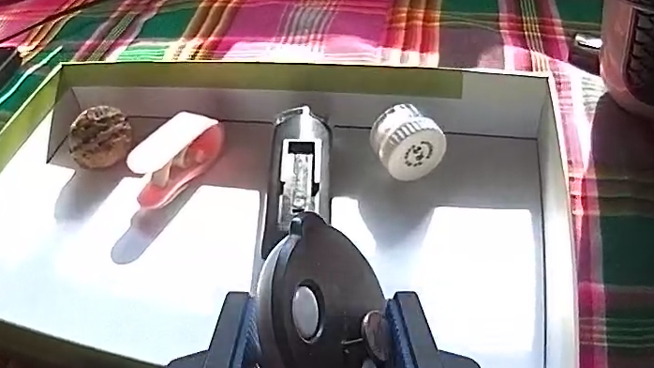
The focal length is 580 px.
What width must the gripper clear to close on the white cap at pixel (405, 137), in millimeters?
about 26 millimeters
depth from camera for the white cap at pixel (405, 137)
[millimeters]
about 221 millimeters
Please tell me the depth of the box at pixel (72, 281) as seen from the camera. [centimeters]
about 22.1 centimeters
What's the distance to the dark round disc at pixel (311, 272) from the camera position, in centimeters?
about 10.9 centimeters
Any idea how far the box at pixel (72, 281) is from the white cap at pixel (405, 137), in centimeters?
about 14.7 centimeters
